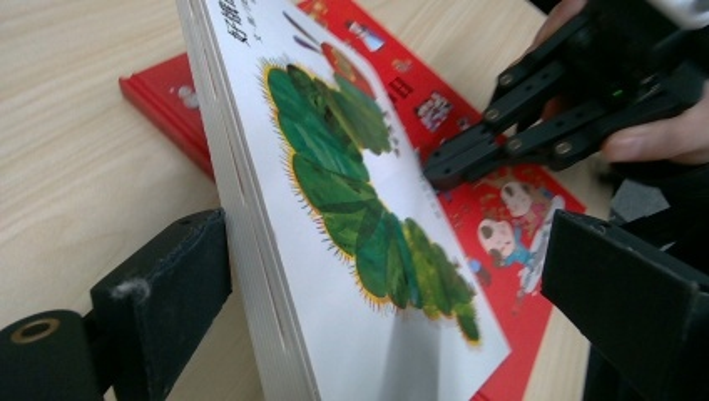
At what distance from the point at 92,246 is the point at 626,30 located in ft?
0.807

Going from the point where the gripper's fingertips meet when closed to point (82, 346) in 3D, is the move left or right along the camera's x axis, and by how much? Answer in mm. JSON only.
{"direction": "left", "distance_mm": 49}

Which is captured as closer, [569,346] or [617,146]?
[617,146]

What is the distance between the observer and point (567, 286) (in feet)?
0.274

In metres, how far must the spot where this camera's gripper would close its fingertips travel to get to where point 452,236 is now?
0.089

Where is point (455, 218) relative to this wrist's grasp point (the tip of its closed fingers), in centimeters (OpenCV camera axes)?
(4.8, 0.4, 9.6)

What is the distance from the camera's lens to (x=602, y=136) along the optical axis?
0.568 ft

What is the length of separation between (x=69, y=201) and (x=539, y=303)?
0.776ft

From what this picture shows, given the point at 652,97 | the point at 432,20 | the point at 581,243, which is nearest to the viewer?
the point at 581,243

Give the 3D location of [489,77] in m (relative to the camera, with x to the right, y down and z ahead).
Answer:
(0.117, -0.105, 0.309)

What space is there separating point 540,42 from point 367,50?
0.107m

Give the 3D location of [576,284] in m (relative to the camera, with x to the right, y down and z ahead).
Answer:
(0.050, 0.019, 0.081)

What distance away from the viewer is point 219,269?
3.26 inches

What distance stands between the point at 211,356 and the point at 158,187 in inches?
3.09

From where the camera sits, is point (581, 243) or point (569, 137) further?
point (569, 137)

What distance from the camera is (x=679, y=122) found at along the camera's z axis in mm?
168

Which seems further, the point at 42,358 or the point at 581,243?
the point at 581,243

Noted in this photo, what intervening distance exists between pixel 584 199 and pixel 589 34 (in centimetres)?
14.0

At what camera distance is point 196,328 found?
0.073 metres

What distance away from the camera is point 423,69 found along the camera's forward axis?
10.32 inches

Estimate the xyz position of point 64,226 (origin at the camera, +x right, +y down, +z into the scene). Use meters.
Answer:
(-0.116, 0.011, 0.144)

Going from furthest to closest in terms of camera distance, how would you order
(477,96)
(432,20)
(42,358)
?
1. (432,20)
2. (477,96)
3. (42,358)

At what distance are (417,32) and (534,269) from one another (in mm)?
209

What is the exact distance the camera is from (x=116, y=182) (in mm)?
159

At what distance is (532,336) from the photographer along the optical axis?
0.192 metres

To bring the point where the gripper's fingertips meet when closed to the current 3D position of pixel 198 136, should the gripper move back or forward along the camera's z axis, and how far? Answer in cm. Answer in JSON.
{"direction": "forward", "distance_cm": 6.0}

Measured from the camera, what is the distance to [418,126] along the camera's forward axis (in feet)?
0.760
